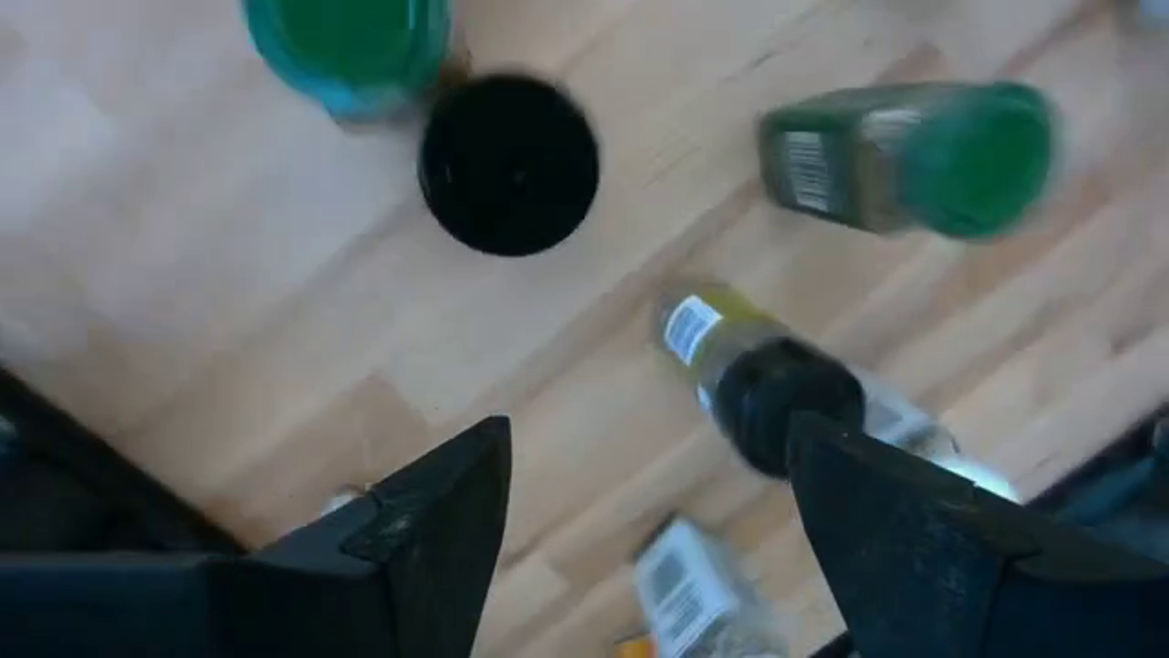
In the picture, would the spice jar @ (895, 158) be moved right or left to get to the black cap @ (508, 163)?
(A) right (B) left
(B)
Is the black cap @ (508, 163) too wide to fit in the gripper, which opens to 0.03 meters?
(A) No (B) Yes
(B)
